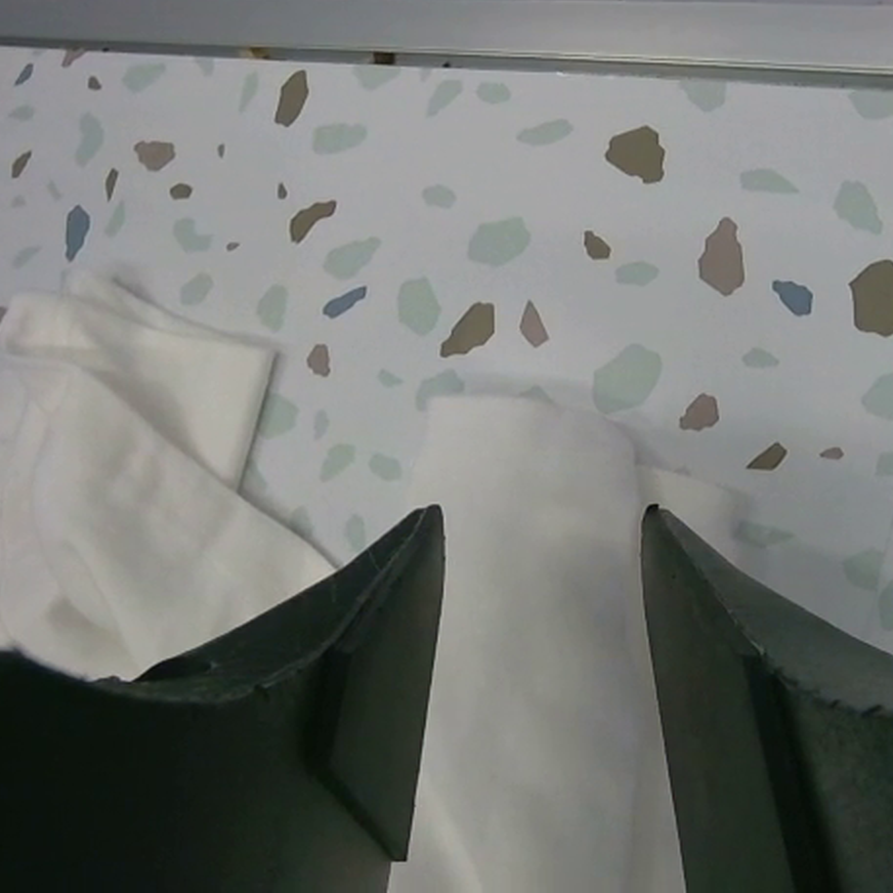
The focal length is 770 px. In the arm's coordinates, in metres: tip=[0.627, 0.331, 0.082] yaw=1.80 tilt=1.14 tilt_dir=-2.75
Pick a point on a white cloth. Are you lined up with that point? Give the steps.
White cloth: at (83, 532)
Where the gripper would land, going straight down: (606, 549)
Offset right in the picture ≈ -0.143 m
Offset up in the picture ≈ 0.006 m
Picture right, in the arm's axes = (cos(yaw), sin(yaw)) = (cos(1.80), sin(1.80)) = (-0.227, 0.974)
Picture up, in the arm's axes = (-sin(yaw), cos(yaw)) = (-0.974, -0.227)
Move = offset right × picture right + offset up × picture up = -0.143 × (-0.227, 0.974) + 0.006 × (-0.974, -0.227) = (0.027, -0.141) m
Goal = tip + move = (0.627, 0.331) + (0.027, -0.141) = (0.654, 0.190) m
Distance to move = √(0.027² + (-0.141)²) = 0.144 m
Lined up (within 0.02 m)? 0.144 ≥ 0.02, so no
